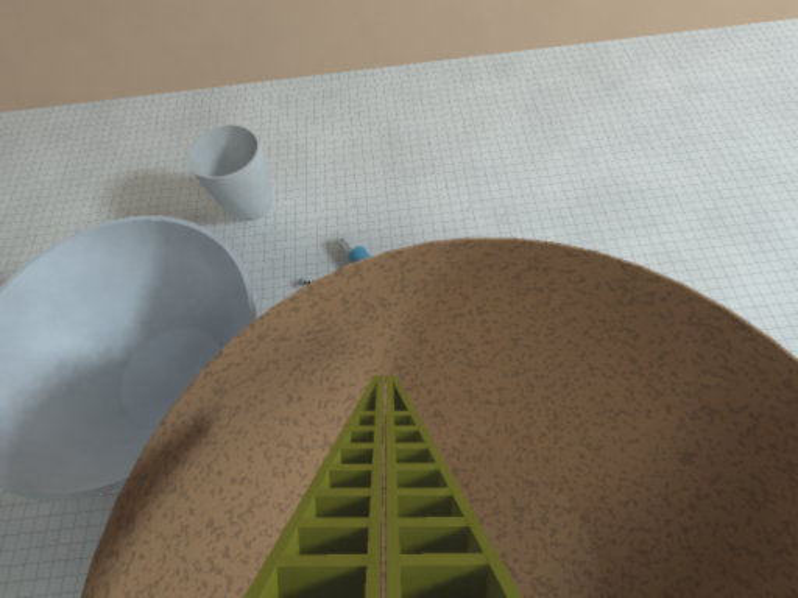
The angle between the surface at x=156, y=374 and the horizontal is 0°.
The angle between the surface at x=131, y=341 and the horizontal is 48°.
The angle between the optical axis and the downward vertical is 27°.
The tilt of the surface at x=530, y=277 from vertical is 4°.
